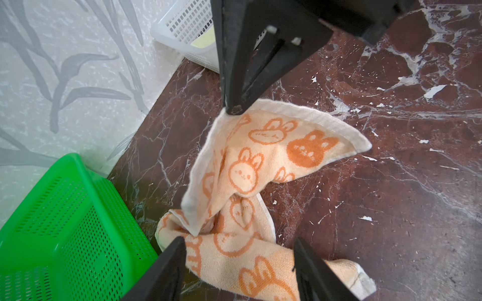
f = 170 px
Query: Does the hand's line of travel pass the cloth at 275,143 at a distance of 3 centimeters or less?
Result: No.
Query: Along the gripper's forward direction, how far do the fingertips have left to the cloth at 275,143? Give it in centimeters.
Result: About 13.1 centimeters.
